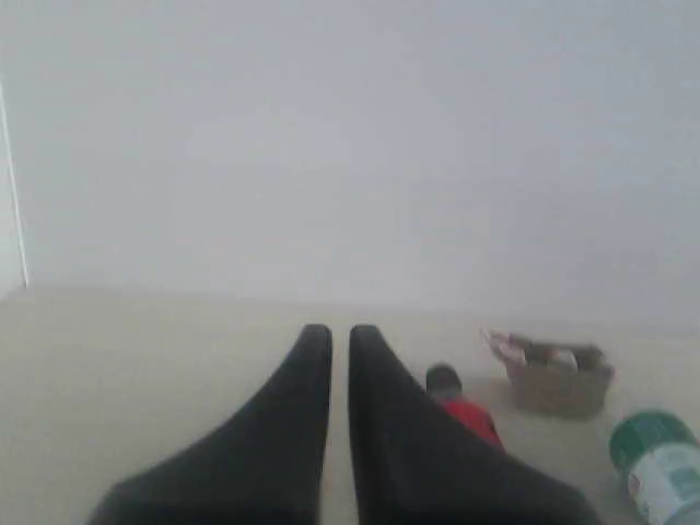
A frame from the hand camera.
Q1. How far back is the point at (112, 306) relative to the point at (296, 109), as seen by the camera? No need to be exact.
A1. ~102 millimetres.

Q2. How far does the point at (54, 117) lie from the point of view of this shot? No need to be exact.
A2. ~656 millimetres.

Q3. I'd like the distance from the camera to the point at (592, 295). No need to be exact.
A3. ~694 millimetres.

